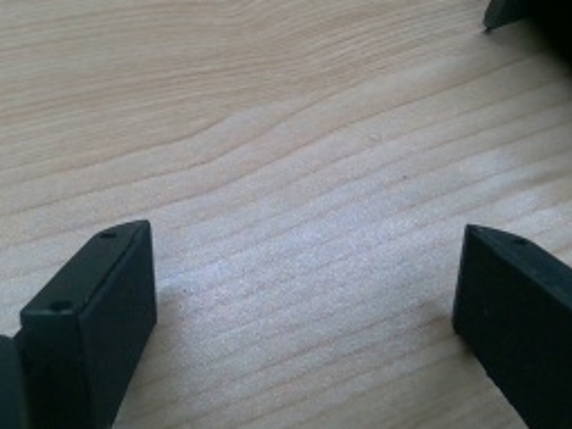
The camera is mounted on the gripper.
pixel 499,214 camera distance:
0.127 meters
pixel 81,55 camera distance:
0.146 meters
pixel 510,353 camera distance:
0.080 meters
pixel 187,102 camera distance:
0.139 meters
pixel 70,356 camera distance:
0.063 meters
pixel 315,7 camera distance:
0.162 meters
